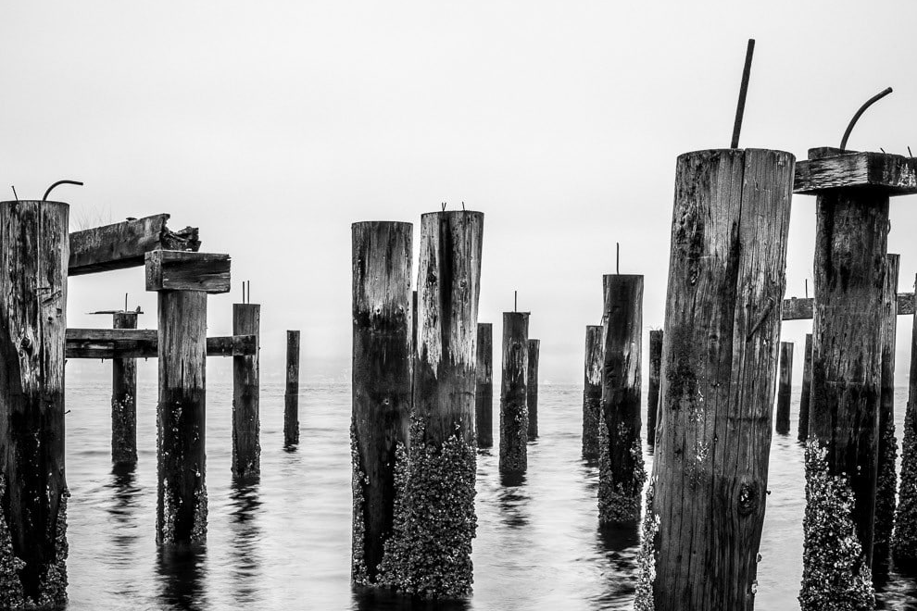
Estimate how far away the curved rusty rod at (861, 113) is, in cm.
577.0
